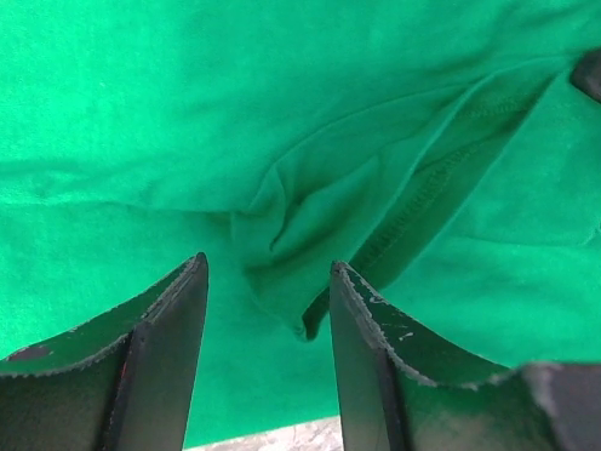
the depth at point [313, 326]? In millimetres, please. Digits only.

173

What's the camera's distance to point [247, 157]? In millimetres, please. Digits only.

171

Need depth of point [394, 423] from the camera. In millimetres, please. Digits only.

62

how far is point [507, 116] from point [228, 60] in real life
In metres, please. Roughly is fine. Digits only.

0.11

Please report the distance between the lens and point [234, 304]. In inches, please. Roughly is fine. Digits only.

8

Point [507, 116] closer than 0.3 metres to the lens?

Yes.

